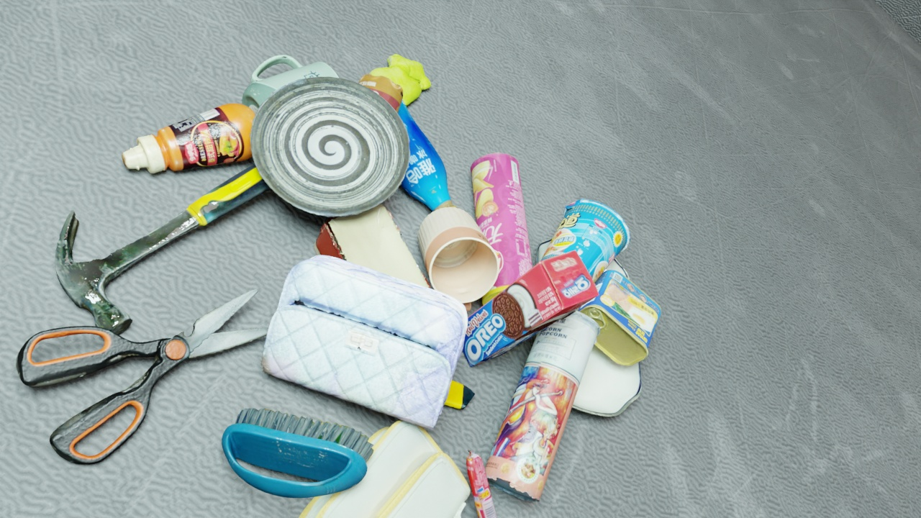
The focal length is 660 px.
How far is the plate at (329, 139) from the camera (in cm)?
75.5
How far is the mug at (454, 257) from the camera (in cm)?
80.4
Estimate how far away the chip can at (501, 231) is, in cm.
88.3
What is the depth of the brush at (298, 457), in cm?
61.2
